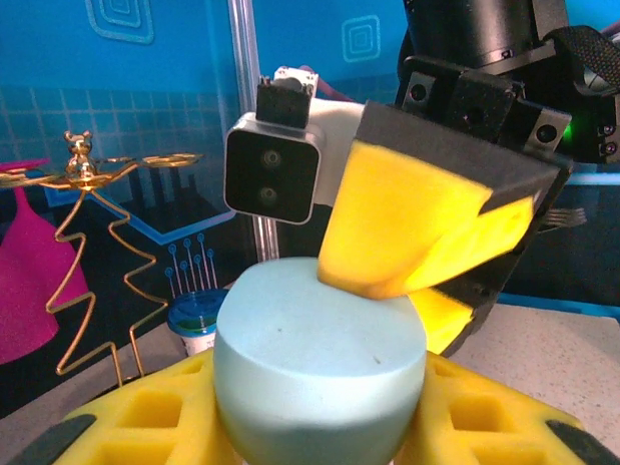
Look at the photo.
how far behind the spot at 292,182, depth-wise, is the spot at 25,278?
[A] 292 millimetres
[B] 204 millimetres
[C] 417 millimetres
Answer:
B
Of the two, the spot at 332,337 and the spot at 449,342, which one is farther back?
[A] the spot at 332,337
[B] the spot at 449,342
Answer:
B
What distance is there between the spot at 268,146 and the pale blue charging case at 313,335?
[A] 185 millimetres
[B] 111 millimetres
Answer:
B
